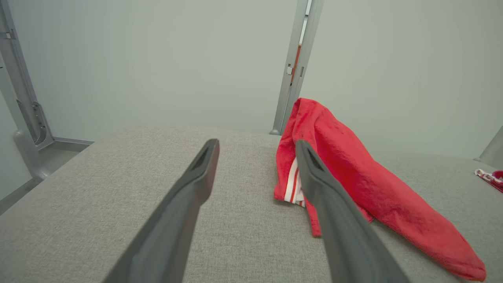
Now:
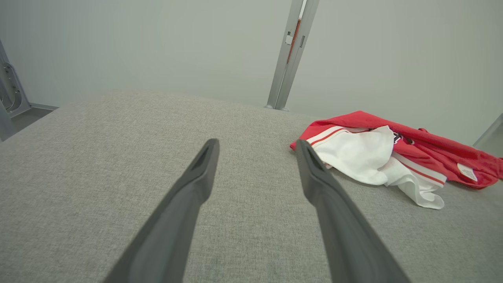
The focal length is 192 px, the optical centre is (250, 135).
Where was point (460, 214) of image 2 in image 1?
[457, 228]
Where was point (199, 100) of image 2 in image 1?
[212, 132]
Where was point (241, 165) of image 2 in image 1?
[254, 191]
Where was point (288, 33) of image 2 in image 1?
[289, 65]
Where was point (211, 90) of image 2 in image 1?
[220, 118]
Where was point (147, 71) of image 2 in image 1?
[161, 104]
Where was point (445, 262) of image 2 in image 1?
[442, 273]
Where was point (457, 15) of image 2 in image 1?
[444, 38]
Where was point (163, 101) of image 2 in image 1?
[181, 135]
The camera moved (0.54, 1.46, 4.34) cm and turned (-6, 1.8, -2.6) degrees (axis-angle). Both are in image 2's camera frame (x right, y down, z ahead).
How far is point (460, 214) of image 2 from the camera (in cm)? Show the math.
Match in image 1: (457, 228)
Lens distortion: too large to triangulate
Depth ≈ 24.8 cm
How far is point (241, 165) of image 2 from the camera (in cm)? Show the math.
Match in image 1: (254, 191)
Lens distortion: small
Without the rotation = (254, 191) rotated by (6, -1.8, 2.6) degrees = (246, 170)
Parallax in x = 246 - 241 = 5 px, too small to triangulate
Depth ≈ 24.8 cm
